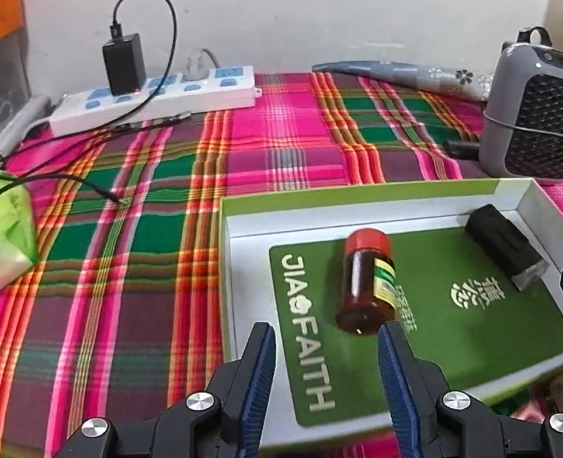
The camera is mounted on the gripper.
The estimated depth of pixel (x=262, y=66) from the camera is 57 centimetres.
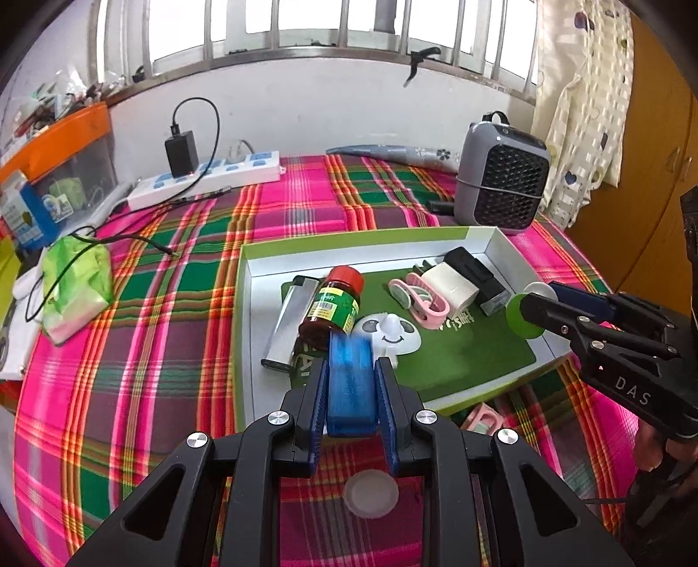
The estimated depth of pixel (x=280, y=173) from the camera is 37 centimetres.
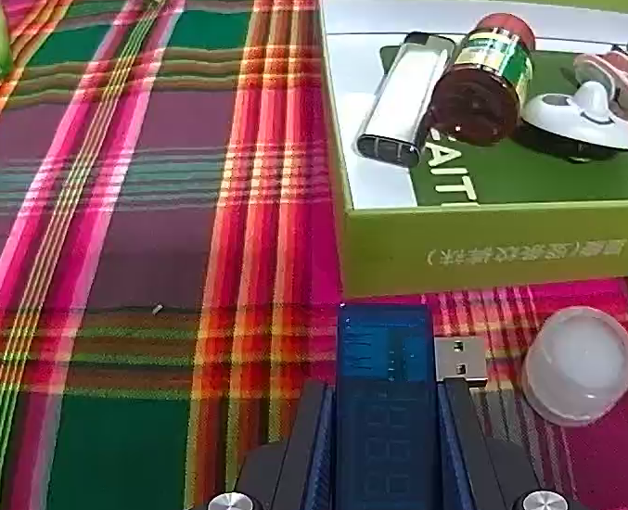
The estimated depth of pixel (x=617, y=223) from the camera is 14 centimetres.
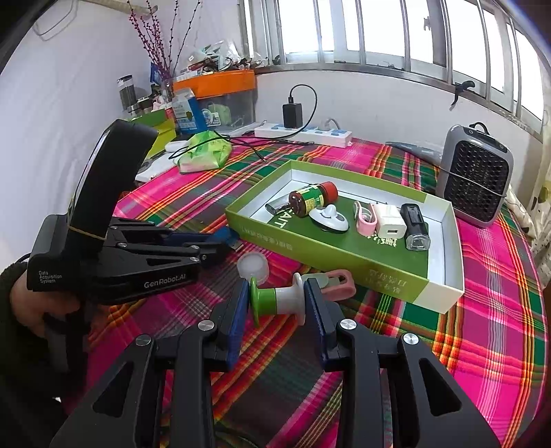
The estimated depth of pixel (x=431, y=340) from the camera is 12 centimetres.
